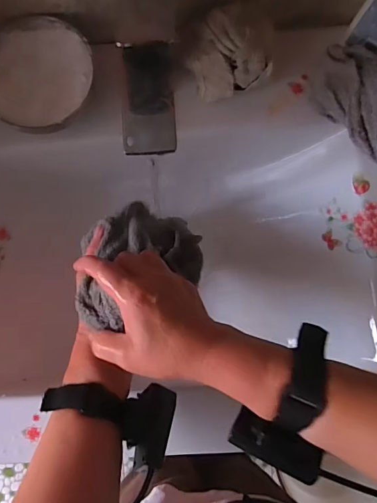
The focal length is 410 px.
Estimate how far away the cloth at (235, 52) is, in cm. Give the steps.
Endpoints: (229, 4), (229, 97)
Physical size ≈ 9.8 cm
Apparent size = 97 - 4 = 93 px
Distance = focal length × physical size / apparent size = 410 × 9.8 / 93 = 43.2 cm
